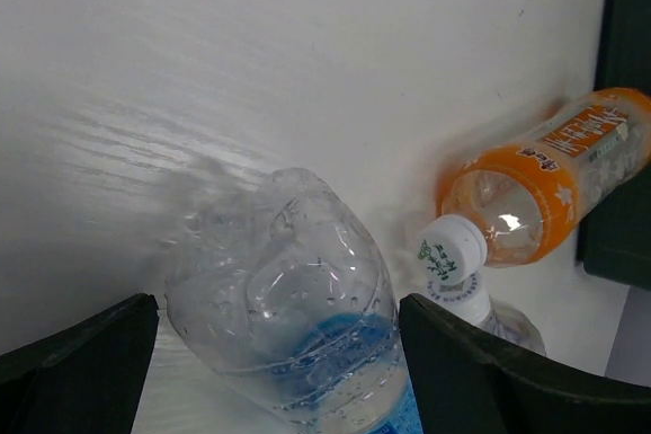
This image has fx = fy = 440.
**Question:** fingertips—the blue-label bottle at column 302, row 339 distance? Use cm.
**Answer:** 1.9

